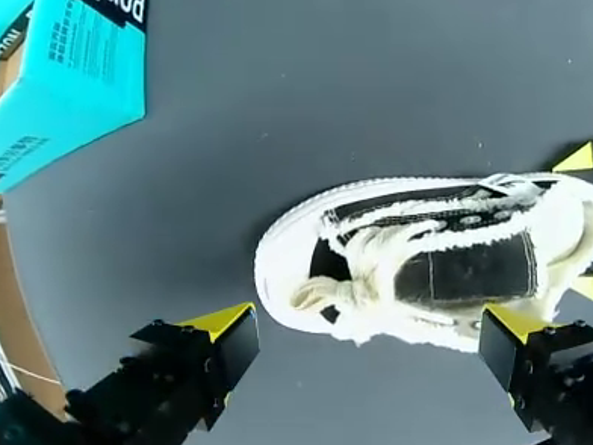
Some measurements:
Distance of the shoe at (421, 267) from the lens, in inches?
6.4
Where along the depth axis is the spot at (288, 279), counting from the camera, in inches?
7.9
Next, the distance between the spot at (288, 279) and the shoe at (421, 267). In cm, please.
8.2
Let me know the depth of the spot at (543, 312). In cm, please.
13.7
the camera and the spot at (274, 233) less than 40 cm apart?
Yes
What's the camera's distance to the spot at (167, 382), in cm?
6.5
